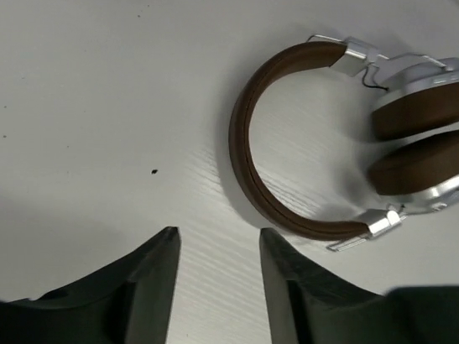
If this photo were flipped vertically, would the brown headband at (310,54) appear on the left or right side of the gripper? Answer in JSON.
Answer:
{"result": "right"}
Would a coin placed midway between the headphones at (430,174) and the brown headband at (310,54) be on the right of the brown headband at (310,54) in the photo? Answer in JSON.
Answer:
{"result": "yes"}
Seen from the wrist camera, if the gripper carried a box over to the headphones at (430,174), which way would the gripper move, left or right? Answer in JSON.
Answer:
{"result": "right"}
